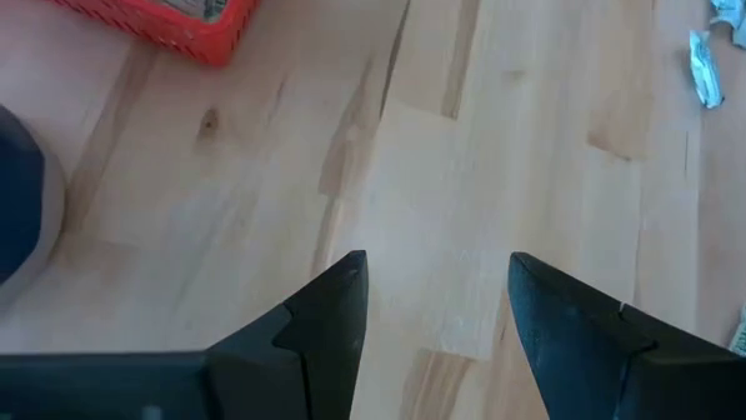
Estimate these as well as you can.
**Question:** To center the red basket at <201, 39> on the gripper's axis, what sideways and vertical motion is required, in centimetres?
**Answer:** 9.4 centimetres to the left / 6.1 centimetres up

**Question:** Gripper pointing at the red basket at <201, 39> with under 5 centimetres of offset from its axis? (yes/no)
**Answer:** no

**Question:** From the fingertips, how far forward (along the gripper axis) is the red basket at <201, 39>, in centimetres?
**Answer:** approximately 8.2 centimetres

